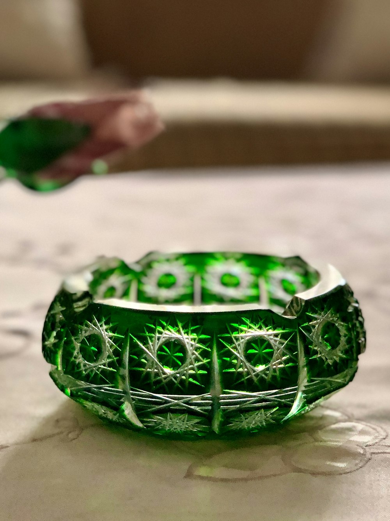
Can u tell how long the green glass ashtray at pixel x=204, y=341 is 15.1 cm
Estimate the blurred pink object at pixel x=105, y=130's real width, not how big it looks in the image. 3.3 cm
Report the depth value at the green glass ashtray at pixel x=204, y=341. 40.8 cm
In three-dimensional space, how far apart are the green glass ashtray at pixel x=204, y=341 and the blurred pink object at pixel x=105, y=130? 12.1 cm
